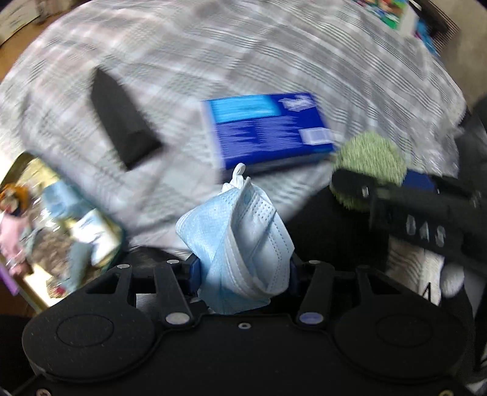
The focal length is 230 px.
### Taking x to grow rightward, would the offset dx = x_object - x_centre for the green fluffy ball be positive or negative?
positive

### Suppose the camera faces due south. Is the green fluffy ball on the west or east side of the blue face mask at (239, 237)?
west

